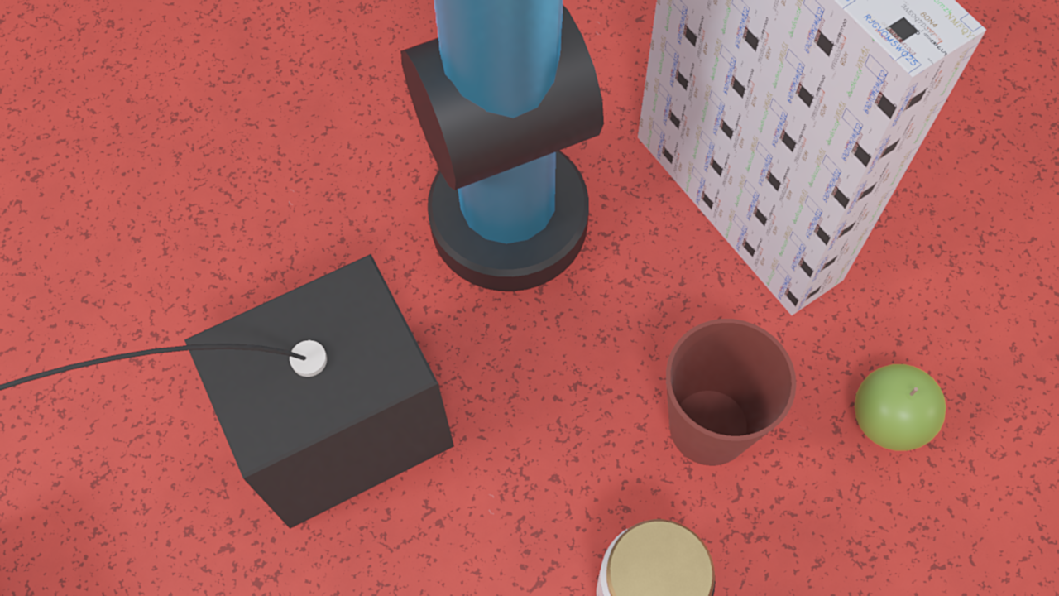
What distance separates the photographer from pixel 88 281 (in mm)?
872

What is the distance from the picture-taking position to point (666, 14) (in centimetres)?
76.1

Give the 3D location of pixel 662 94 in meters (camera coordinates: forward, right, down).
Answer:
(0.835, 0.099, -0.152)

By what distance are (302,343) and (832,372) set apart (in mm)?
394

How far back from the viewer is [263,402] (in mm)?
683

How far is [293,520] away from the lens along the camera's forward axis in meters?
0.775

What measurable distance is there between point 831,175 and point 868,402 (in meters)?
0.178

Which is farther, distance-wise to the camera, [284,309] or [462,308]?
[462,308]

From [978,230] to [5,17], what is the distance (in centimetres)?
84.0

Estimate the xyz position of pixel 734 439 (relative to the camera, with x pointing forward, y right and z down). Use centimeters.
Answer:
(70.6, 12.9, 8.9)

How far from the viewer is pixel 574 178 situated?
0.864 metres

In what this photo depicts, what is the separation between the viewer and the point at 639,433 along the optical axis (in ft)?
2.676

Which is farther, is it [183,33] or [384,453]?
[183,33]

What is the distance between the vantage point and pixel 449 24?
617 millimetres

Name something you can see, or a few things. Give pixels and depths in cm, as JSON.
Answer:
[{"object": "box", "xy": [797, 119], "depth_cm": 68.9}]

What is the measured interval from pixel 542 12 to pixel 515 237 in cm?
25.8

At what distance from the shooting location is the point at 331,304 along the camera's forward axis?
709mm

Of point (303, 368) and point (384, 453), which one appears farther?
point (384, 453)
